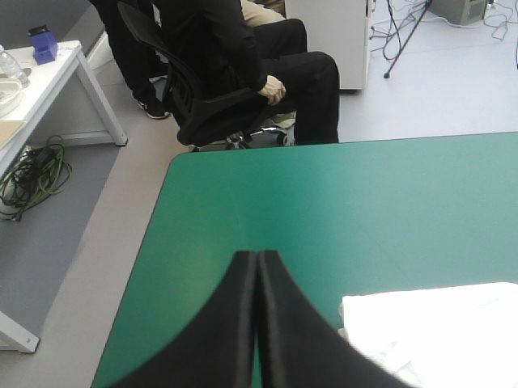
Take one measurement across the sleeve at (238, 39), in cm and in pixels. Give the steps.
True span ≈ 10.7 cm
Endpoints: (224, 48), (252, 31)
Span in the image = √((252 − 224)² + (48 − 31)²) = 33 px
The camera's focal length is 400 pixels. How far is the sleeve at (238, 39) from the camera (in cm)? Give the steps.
Depth = focal length × true span ÷ span in the image = 400 × 10.7 ÷ 33 = 129.7 cm
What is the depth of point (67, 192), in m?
2.095
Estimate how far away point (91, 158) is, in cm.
227.3
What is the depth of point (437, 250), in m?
0.583
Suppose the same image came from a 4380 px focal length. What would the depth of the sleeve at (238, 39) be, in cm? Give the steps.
Depth = focal length × true span ÷ span in the image = 4380 × 10.7 ÷ 33 = 1420.2 cm
